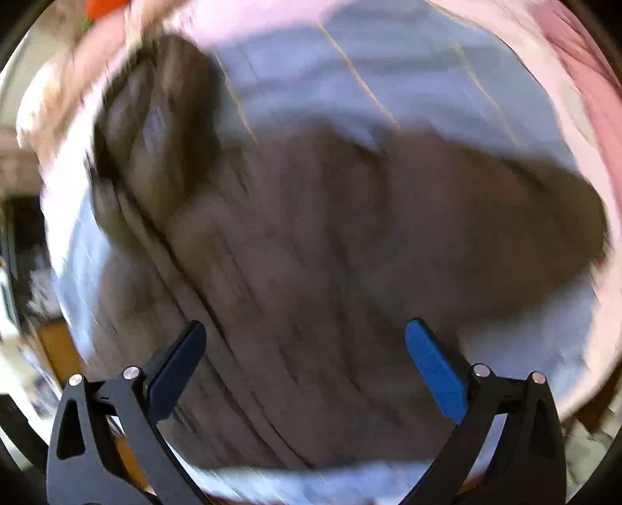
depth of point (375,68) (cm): 21
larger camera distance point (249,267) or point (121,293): point (121,293)
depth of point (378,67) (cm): 21
